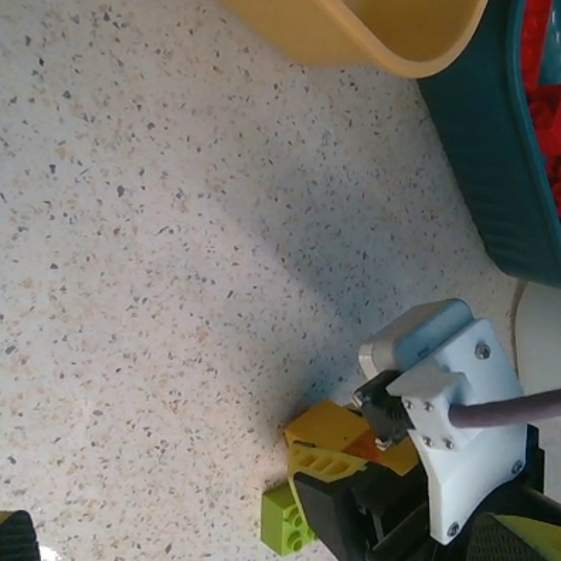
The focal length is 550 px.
Pushing the lime green brick @ (288, 534) over toward the red lego @ (554, 106): left or right, camera view? Answer in JSON.
=> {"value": "right"}
If the lime green brick @ (288, 534) were exchanged with the red lego @ (554, 106), would the lime green brick @ (288, 534) have to travel leftward in the camera's view? Answer in JSON.
=> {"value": "no"}
If the photo is cropped starting at the upper edge, would the lime green brick @ (288, 534) be removed before the red lego @ (554, 106)? Answer in JSON.
=> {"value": "no"}
